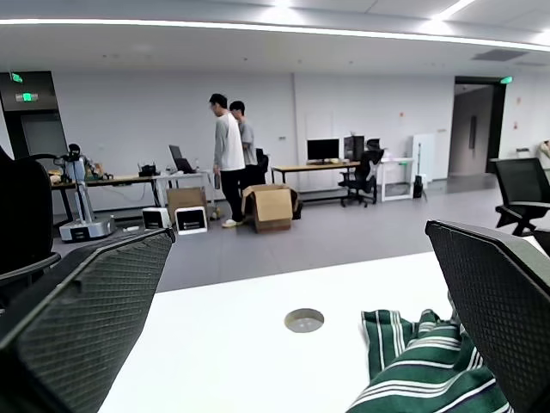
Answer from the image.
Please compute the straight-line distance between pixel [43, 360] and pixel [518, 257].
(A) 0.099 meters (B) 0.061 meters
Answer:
(A) 0.099 meters
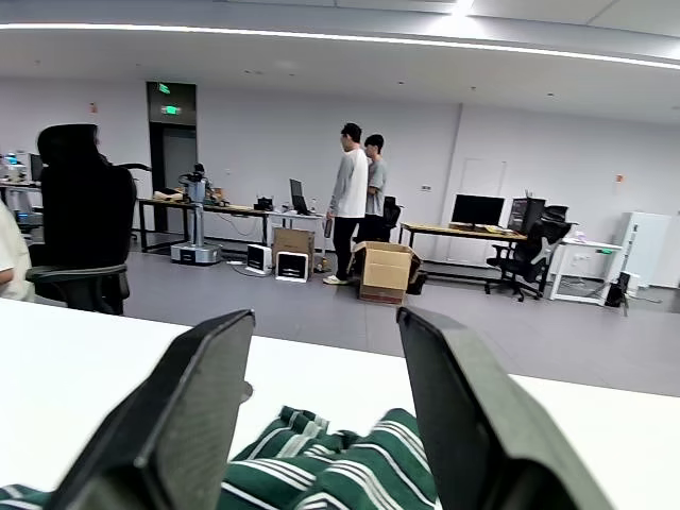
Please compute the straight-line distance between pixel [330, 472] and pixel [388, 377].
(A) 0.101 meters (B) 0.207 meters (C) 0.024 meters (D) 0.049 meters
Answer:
(B) 0.207 meters
